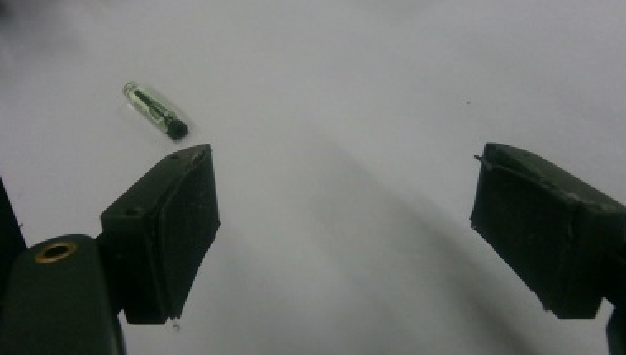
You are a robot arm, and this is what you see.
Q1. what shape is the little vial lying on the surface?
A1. a thin cylinder

Q2. What distance separates the spot at (x=37, y=202) from the camera (cm)? Round it. Return JSON.
A2. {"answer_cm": 19}

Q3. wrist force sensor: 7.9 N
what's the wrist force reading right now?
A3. The wrist force sensor reads 7.9 N.

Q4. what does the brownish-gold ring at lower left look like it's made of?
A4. It looks like metal, probably brass.

Q5. Report the depth value at the vial at (x=152, y=109). Answer in cm. Round it. Return JSON.
A5. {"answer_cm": 18}

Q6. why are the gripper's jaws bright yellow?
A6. they're not, they're black

